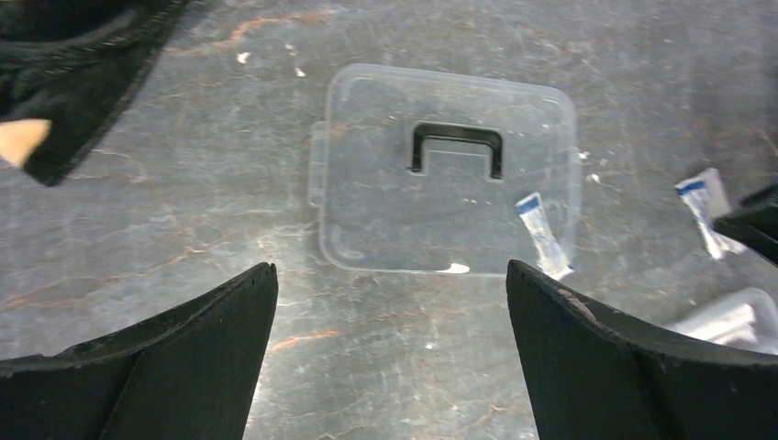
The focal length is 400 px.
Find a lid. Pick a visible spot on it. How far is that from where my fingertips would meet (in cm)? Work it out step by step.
Where the fingertips would meet: pixel (390, 271), depth: about 14.9 cm
Lid: pixel (441, 147), depth: about 34.6 cm
Forward = object depth - fingertip depth = 34.6 - 14.9 = 19.7 cm
Right of the fingertips: about 4.2 cm
Down from the fingertips: about -8.3 cm
Distance = sqrt(forward^2 + right^2 + down^2) = sqrt(19.7^2 + 4.2^2 + (-8.3)^2) = 21.8 cm
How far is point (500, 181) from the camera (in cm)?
35.8
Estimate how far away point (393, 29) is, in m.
0.35
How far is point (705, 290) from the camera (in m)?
0.39
